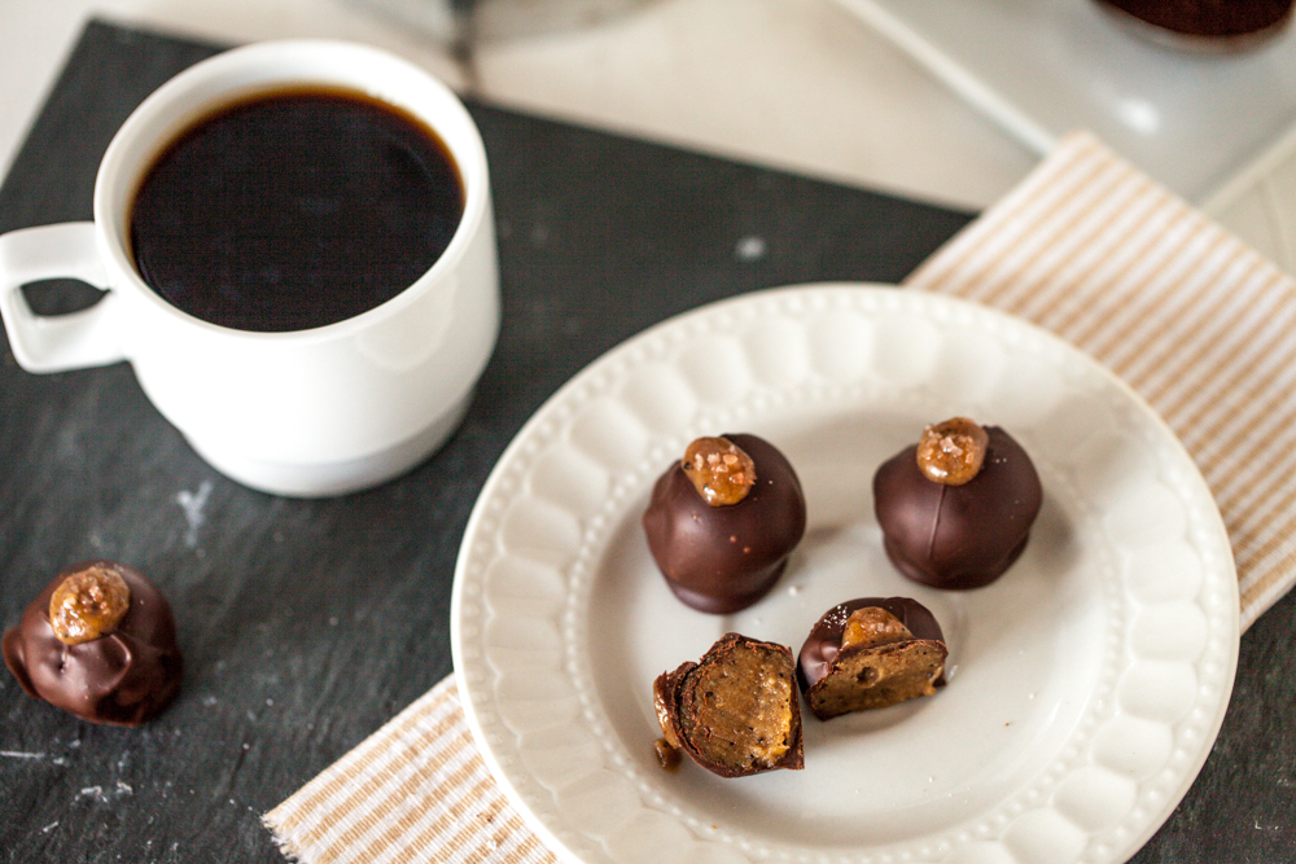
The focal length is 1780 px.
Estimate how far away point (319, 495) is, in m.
0.406
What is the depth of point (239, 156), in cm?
38.0
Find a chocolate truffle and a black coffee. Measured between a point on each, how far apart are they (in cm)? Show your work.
Chocolate truffle: pixel (722, 527), depth ≈ 35.2 cm
Black coffee: pixel (294, 211), depth ≈ 37.3 cm
Gap in the image plane ≈ 11.0 cm
Depth gap = 37.3 - 35.2 = 2.1 cm
Distance = √(gap in the image plane² + depth gap²) = √(11.0² + 2.1²) = 11.2 cm
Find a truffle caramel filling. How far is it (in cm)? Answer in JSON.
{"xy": [740, 707], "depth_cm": 34.8}
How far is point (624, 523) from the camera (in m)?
0.385
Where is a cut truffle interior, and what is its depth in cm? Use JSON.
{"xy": [871, 656], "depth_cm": 34.5}
